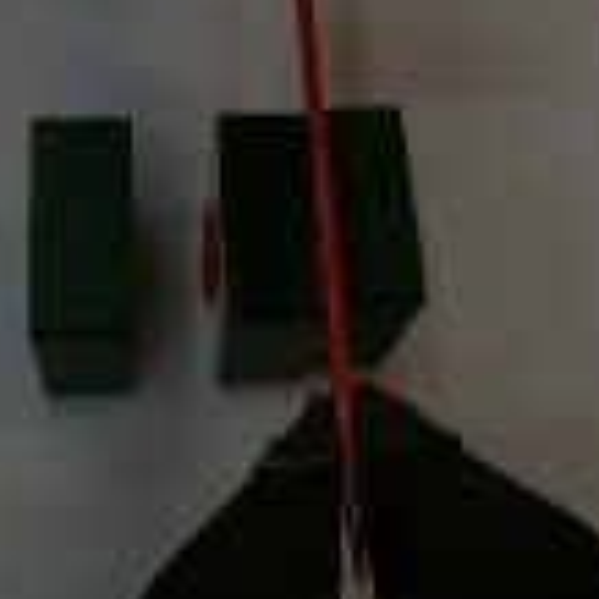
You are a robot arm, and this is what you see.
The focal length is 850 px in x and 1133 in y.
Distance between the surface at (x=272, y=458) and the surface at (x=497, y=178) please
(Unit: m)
0.131 m

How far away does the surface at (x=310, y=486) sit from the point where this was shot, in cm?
10.3 cm

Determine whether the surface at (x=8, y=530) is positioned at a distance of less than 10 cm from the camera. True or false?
False

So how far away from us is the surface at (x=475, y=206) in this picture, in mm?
219 mm

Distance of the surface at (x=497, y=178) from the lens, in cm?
22.2 cm

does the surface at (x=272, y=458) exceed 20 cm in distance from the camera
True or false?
False

